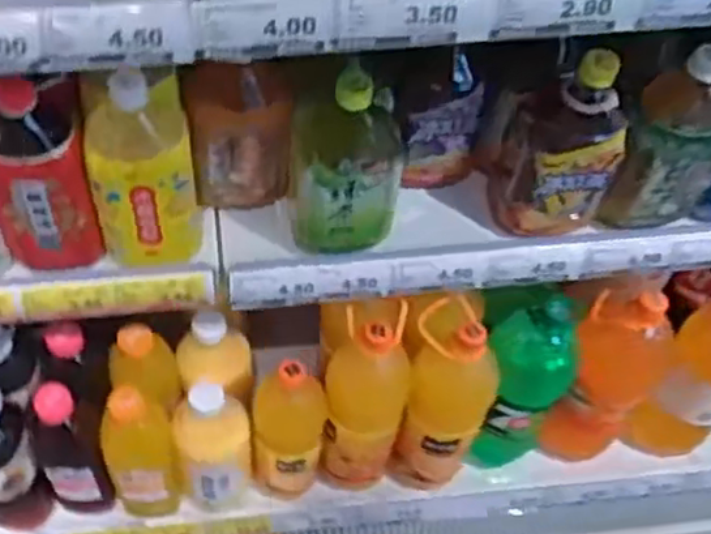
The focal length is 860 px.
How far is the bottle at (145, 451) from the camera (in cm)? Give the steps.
Edge pixels: (126, 385), (151, 516)
Real size ≈ 16.8 cm
Size in pixels = sqrt((151 - 126)^2 + (516 - 385)^2) = 133 px
Distance = focal length * real size / size in pixels = 860 * 16.8 / 133 = 108.6 cm
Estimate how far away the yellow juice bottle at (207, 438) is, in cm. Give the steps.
Edge pixels: (202, 381), (227, 510)
Real size ≈ 16.4 cm
Size in pixels = sqrt((227 - 202)^2 + (510 - 381)^2) = 131 px
Distance = focal length * real size / size in pixels = 860 * 16.4 / 131 = 107.7 cm
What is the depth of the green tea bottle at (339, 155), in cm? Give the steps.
Edge pixels: (349, 57), (342, 253)
Real size ≈ 18.0 cm
Size in pixels = sqrt((349 - 342)^2 + (253 - 57)^2) = 196 px
Distance = focal length * real size / size in pixels = 860 * 18.0 / 196 = 79.0 cm
